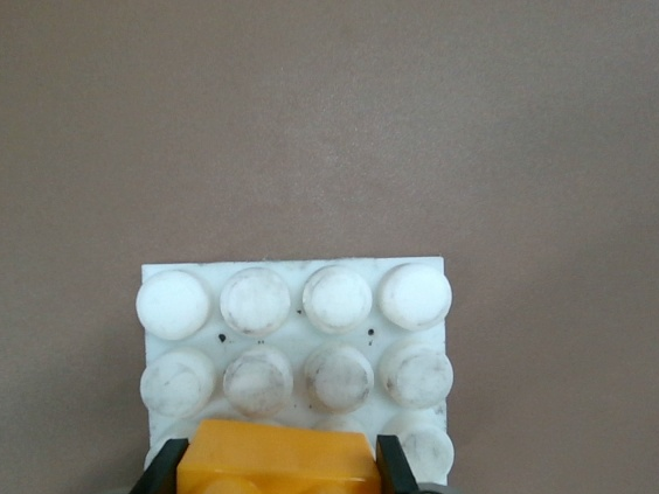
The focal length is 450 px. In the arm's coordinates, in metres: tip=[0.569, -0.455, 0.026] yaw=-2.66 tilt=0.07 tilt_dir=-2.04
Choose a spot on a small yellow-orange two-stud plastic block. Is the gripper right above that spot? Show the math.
Small yellow-orange two-stud plastic block: at (265, 493)
Going straight down, the gripper lands at: (283, 456)
Gap right in the image ≈ -0.006 m
Gap up in the image ≈ 0.001 m
Image right, in the arm's axes = (cos(yaw), sin(yaw)) = (cos(-2.66), sin(-2.66)) = (-0.886, -0.463)
Image up, in the arm's axes = (-sin(yaw), cos(yaw)) = (0.463, -0.886)
Move = gap right · image right + gap up · image up = -0.006 · (-0.886, -0.463) + 0.001 · (0.463, -0.886) = (0.006, 0.002) m
Goal = tip + move = (0.569, -0.455) + (0.006, 0.002) = (0.575, -0.453) m
Distance to move = √(0.006² + 0.002²) = 0.006 m
Lined up (within 0.02 m)? 0.006 < 0.02, so yes
